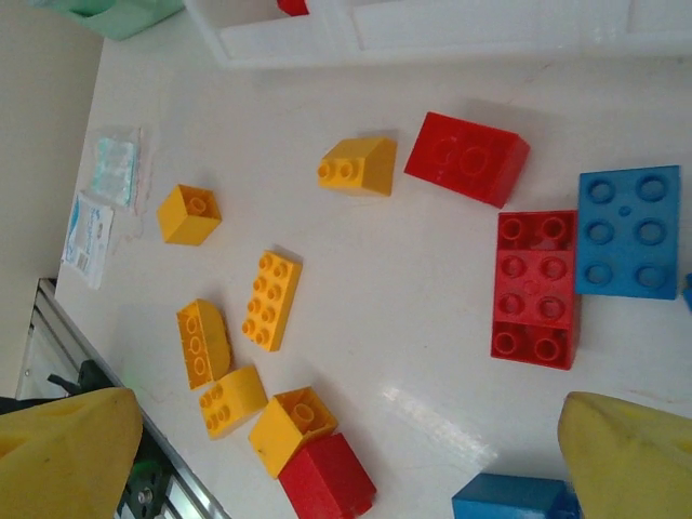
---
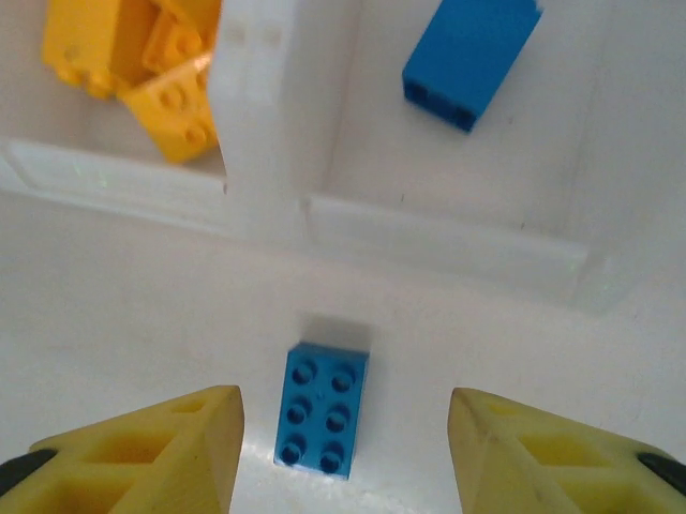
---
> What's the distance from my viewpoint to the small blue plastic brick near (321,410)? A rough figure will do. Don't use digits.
Seventeen centimetres.
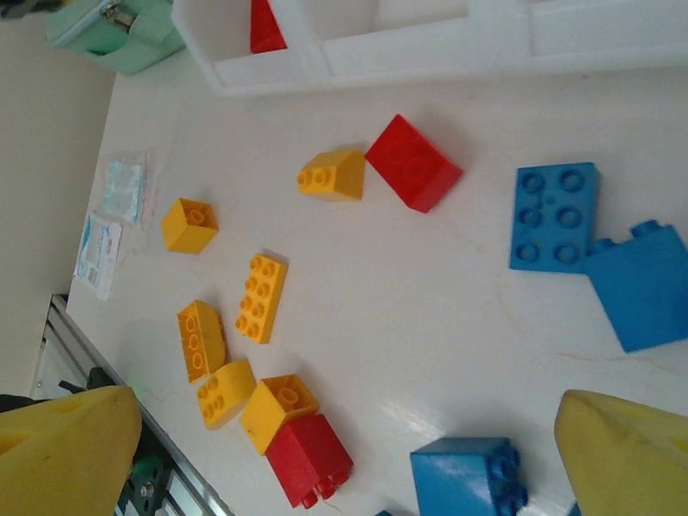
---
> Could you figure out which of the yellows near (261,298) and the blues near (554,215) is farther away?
The yellows.
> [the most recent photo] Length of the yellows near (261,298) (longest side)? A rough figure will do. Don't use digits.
Six centimetres.
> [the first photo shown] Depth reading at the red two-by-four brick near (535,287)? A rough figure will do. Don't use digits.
Seventeen centimetres.
